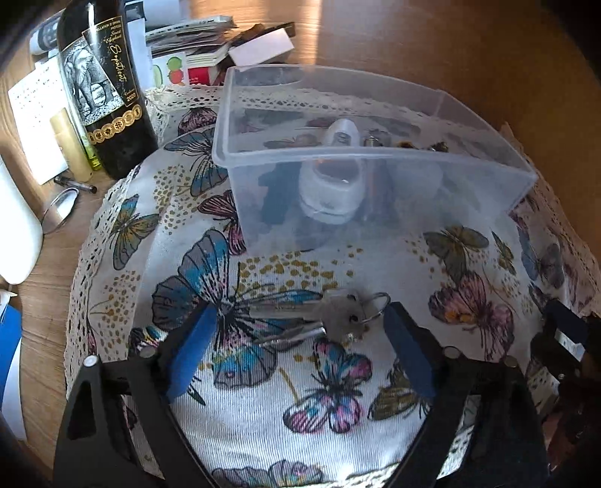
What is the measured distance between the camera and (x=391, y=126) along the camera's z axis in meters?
0.262

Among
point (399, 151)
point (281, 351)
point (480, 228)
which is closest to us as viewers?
point (399, 151)

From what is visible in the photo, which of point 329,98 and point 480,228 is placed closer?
point 480,228

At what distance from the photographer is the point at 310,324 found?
118mm

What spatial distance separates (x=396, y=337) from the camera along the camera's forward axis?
0.090 m

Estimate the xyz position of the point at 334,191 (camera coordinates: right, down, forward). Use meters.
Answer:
(0.015, -0.024, 0.103)

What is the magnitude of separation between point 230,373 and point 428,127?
1.218 ft

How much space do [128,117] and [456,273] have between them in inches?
12.11

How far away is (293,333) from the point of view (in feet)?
0.375

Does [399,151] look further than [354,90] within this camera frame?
No

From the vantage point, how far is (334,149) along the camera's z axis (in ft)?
0.268

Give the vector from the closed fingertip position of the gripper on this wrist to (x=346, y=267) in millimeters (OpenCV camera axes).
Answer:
(28, -21, 8)

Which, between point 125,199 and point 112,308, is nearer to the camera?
point 112,308

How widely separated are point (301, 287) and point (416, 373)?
7.8 cm

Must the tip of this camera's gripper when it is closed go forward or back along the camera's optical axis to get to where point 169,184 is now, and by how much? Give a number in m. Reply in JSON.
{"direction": "forward", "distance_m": 0.035}

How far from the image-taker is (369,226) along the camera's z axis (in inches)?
5.51

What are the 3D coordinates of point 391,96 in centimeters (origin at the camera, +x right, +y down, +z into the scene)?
(12.2, -20.0, 24.7)

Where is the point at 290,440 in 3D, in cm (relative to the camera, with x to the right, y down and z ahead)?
(-0.5, 9.4, 8.1)

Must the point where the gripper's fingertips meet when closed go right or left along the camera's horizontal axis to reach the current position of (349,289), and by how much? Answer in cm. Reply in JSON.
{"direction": "right", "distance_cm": 2.8}

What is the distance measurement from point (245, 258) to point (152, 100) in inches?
8.44

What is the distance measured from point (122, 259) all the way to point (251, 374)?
0.115 metres

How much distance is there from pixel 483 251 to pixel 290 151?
0.187m

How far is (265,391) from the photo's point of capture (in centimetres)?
9.6

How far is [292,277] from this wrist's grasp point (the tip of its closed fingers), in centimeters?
1.6

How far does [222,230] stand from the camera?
0.478 ft

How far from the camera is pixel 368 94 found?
9.73 inches

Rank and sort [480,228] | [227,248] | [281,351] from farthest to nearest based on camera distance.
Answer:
[480,228]
[227,248]
[281,351]
